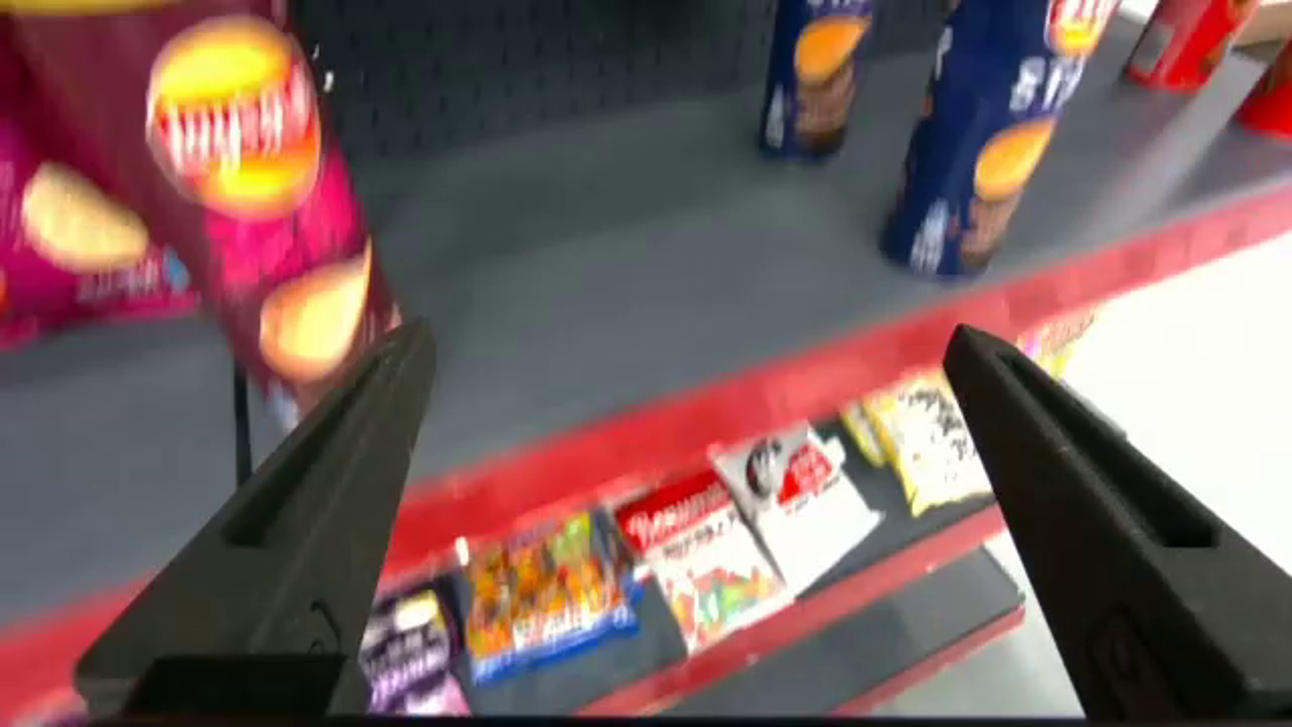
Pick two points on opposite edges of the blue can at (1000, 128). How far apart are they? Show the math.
Actual size ~ 6.6 cm
Endpoints: (927, 93), (1045, 150)
Size in pixels = sqrt((1045 - 927)**2 + (150 - 93)**2) = 131 px
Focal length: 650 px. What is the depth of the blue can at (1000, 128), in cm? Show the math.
Depth = focal length * actual size / size in pixels = 650 * 6.6 / 131 = 32.7 cm
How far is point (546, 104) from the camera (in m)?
0.51
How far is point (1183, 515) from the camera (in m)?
0.09
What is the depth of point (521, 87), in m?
0.49
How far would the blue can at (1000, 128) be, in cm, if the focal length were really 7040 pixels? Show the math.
Depth = focal length * actual size / size in pixels = 7040 * 6.6 / 131 = 354.7 cm
